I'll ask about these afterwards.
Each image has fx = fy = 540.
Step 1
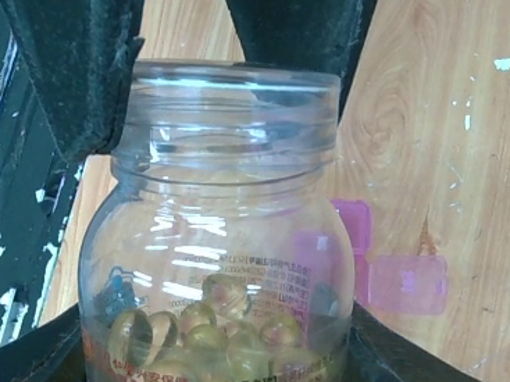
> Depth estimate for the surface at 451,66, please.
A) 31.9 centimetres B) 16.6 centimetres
A
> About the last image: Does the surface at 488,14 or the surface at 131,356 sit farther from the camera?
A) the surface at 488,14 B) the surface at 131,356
A
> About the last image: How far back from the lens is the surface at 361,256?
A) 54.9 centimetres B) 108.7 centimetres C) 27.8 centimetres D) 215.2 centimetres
C
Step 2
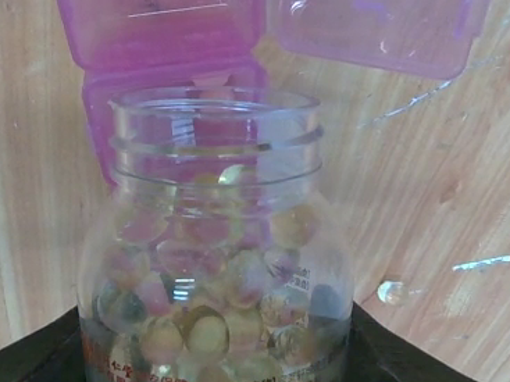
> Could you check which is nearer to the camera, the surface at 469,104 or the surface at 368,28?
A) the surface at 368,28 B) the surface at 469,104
A
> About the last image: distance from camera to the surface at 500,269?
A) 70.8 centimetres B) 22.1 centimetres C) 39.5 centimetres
B
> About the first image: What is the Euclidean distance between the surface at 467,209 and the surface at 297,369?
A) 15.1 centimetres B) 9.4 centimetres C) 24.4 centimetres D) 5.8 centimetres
C
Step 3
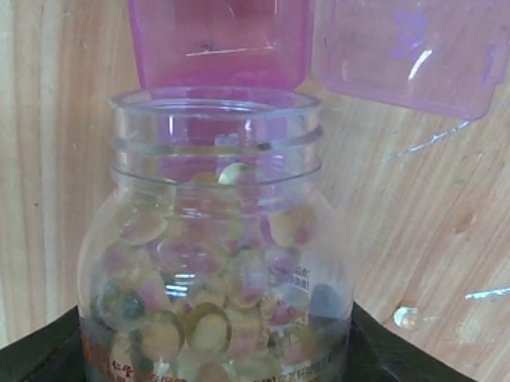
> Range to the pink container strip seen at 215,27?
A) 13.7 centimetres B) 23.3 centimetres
A
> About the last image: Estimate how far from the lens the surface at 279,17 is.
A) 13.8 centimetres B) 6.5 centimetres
A
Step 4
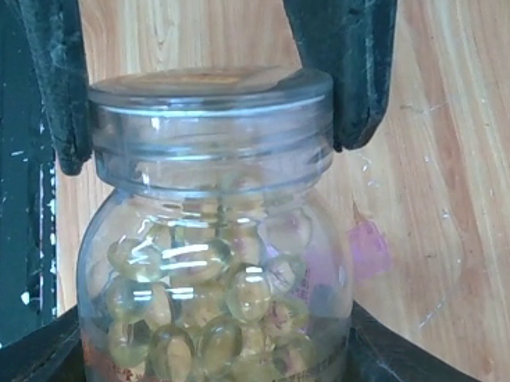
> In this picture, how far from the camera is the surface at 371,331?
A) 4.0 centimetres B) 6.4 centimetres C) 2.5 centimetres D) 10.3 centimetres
D
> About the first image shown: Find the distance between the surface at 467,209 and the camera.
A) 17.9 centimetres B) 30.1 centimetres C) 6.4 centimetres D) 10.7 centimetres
B
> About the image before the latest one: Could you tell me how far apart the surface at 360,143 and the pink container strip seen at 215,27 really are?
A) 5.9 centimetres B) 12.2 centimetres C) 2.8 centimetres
A
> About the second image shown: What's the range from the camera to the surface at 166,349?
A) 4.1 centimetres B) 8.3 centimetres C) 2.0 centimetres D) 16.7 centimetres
B
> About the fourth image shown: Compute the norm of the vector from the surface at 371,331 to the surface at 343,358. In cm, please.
0.8 centimetres
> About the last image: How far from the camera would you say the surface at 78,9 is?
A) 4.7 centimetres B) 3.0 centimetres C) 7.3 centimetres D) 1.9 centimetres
C
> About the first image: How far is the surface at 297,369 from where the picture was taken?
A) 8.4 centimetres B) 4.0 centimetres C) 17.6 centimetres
A
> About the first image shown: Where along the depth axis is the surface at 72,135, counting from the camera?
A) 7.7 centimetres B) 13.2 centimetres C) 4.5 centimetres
A
